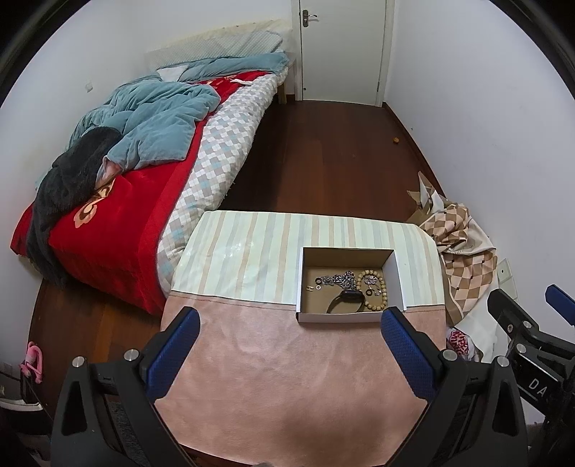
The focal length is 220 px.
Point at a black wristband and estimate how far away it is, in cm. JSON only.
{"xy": [348, 295], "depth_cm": 38.4}
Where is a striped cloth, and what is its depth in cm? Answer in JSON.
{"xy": [236, 255], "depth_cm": 46.6}
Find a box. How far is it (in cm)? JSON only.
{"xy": [316, 261], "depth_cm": 42.7}
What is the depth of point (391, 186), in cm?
121.3
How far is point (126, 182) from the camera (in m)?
0.564
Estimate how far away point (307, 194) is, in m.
1.181
